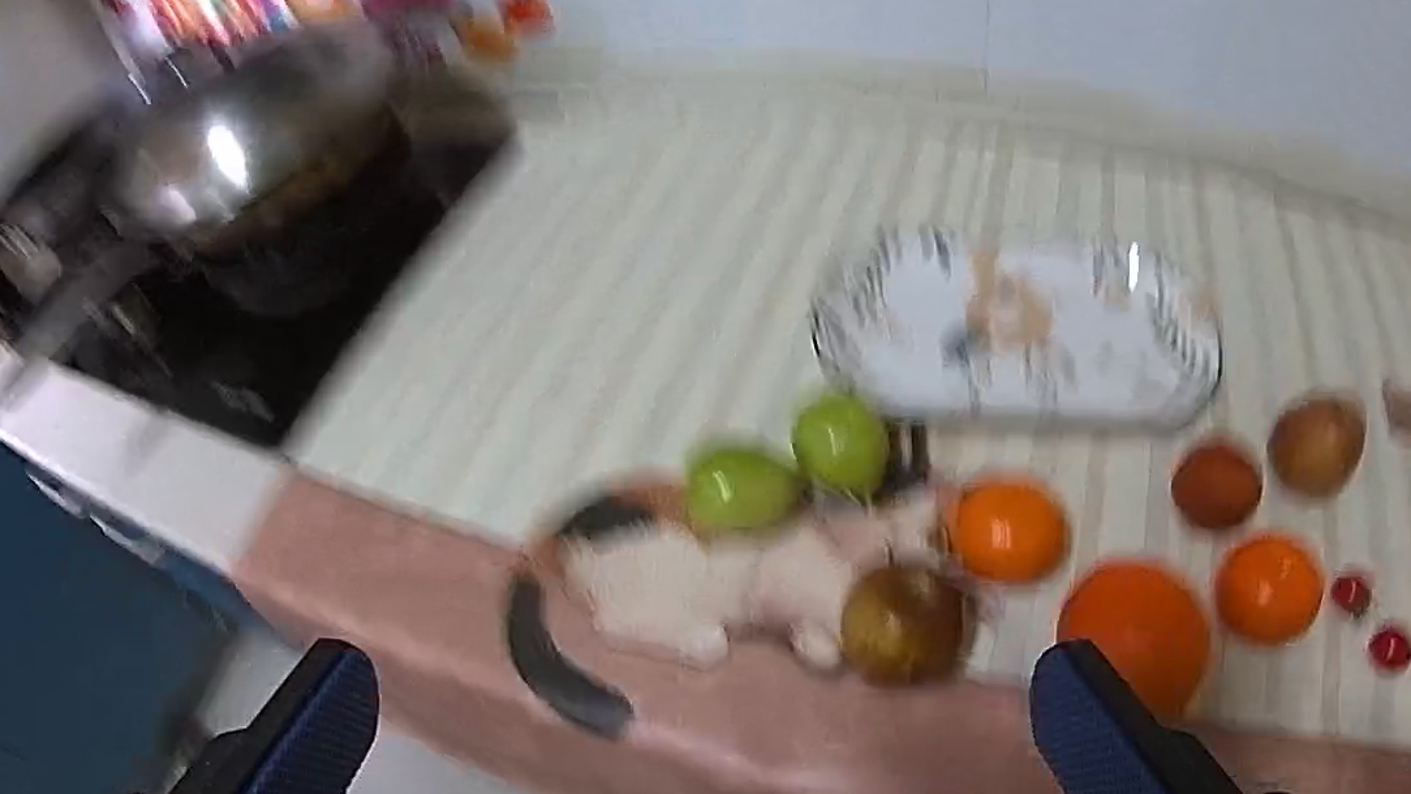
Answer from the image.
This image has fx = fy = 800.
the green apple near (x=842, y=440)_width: 0.057 m
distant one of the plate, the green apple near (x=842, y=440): The plate
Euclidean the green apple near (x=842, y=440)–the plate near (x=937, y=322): 0.144 m
